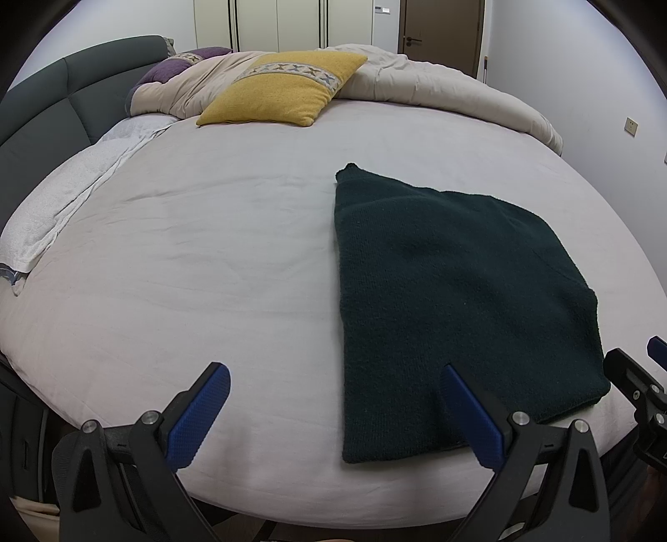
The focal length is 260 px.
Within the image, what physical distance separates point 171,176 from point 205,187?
0.424ft

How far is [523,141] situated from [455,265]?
2.522 ft

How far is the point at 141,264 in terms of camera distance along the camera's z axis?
0.229 m

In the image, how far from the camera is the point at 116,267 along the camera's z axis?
0.750 feet

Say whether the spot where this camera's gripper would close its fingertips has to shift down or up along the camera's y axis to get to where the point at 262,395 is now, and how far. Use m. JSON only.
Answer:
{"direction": "down", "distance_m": 0.033}

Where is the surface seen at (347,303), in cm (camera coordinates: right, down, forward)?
(0.9, 0.9, 15.6)

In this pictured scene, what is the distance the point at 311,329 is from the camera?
7.13 inches

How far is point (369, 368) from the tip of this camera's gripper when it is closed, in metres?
0.022

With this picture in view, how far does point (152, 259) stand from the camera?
23.2 centimetres

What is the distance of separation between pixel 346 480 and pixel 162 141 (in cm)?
86.9

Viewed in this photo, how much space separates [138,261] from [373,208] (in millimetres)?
262

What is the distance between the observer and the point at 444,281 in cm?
15.7

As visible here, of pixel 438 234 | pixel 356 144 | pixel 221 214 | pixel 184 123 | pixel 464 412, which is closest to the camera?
pixel 464 412

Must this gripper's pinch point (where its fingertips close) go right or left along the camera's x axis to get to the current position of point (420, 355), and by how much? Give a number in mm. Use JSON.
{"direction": "right", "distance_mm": 48}

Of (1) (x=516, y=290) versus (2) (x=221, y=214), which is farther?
(2) (x=221, y=214)

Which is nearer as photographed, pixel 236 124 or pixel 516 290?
pixel 516 290

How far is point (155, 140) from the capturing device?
585 mm

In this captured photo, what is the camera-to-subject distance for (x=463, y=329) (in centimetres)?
13.8

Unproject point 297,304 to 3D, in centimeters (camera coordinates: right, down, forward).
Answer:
(-2.7, 1.3, 19.5)

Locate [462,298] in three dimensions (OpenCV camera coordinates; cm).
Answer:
(8.3, 0.7, 15.0)

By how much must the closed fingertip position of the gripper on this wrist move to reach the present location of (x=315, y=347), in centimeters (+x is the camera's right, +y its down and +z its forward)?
(-1.2, 0.6, 4.2)

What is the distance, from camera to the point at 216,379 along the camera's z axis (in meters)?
0.095

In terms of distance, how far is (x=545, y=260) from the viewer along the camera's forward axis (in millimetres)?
178

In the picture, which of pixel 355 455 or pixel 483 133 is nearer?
pixel 355 455

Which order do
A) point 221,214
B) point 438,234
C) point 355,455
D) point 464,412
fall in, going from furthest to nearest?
point 221,214 → point 438,234 → point 355,455 → point 464,412

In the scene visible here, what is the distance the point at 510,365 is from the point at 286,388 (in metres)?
0.142

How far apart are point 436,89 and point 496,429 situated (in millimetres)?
905
